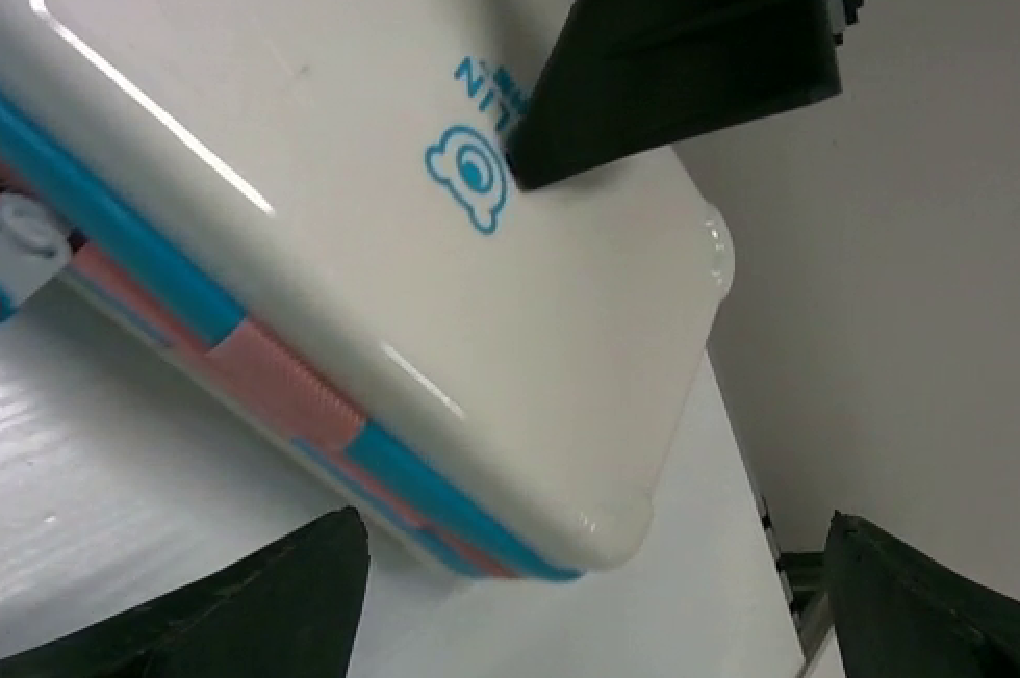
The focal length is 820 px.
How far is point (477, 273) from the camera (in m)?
0.184
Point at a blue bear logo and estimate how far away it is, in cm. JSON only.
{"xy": [463, 161], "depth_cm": 18.6}
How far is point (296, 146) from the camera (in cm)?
14.9
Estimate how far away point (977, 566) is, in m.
0.468
